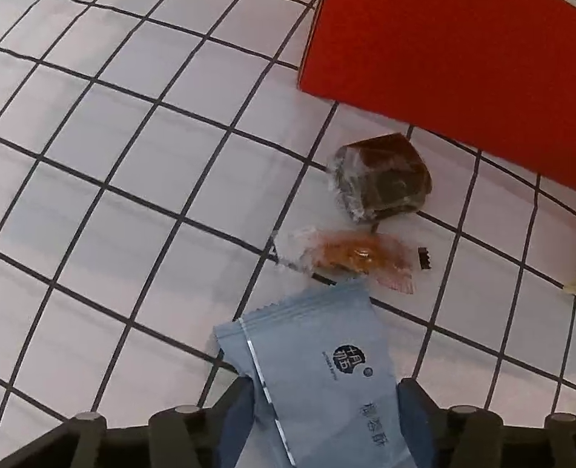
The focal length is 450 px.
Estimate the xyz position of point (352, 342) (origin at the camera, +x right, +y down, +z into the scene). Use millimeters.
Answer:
(22, 37, 152)

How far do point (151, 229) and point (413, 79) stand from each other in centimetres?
12.6

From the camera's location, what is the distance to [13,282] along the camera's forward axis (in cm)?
16.6

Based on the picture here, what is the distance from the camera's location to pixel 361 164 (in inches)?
6.92

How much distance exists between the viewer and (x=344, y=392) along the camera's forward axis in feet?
0.473

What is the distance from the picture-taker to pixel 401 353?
178 millimetres

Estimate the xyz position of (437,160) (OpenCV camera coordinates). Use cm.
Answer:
(7.2, -3.7, 21.0)

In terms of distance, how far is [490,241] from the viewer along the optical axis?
20.0cm

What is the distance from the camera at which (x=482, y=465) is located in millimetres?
67

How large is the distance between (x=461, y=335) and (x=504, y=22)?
0.425 ft

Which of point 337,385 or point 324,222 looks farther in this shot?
point 324,222

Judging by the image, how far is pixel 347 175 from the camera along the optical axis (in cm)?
18.1

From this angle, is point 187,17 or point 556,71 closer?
point 556,71

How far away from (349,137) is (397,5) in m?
0.074

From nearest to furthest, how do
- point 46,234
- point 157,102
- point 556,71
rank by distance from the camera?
point 556,71, point 46,234, point 157,102

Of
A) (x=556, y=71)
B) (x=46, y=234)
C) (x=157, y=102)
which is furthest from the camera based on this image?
(x=157, y=102)

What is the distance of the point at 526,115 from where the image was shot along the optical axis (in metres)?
0.176

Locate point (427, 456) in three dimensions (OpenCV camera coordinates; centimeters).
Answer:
(3.1, 5.1, 9.1)

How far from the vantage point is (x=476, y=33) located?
0.469ft

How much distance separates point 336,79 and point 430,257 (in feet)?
0.296

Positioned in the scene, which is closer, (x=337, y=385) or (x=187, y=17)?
(x=337, y=385)

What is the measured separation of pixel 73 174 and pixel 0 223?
0.041 meters

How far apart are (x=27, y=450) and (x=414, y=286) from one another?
159 millimetres
